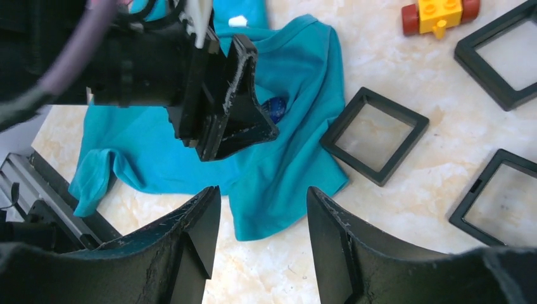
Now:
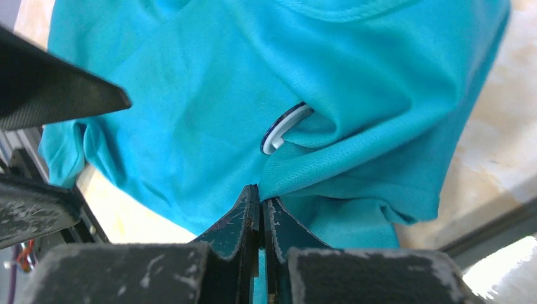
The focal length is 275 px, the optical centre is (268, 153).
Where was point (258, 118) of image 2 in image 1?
hidden
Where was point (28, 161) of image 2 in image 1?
[46, 208]
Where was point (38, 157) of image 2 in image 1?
[57, 202]
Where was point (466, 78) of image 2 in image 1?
[312, 64]
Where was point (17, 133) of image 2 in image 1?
[36, 192]
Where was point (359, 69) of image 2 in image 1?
[272, 71]
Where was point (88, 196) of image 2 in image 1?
[105, 212]
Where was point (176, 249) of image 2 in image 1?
on the gripper
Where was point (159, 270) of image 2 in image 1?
on the gripper
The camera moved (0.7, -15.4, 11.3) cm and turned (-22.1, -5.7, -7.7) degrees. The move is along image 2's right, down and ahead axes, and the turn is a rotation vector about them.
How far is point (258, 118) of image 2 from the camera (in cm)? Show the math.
Same point in image 1: hidden, so can't triangulate
Depth ≈ 19.2 cm
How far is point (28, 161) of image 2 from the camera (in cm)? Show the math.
Same point in image 1: (46, 208)
Lens distortion: small
Corrected for the turn = (46, 208) rotated by (22.1, 5.7, 7.7) degrees = (87, 74)
Shift in y = 74 - 161 = -87 px
Pixels from centre = 74 - 153 = -79 px
Depth = (focal length * move down - pixels from centre * move ahead) / shift = (275 * (-15.4) - (-79) * 11.3) / (-87) = (-4235 - (-892.7)) / (-87) = -3342.3 / (-87) = 38.4 cm
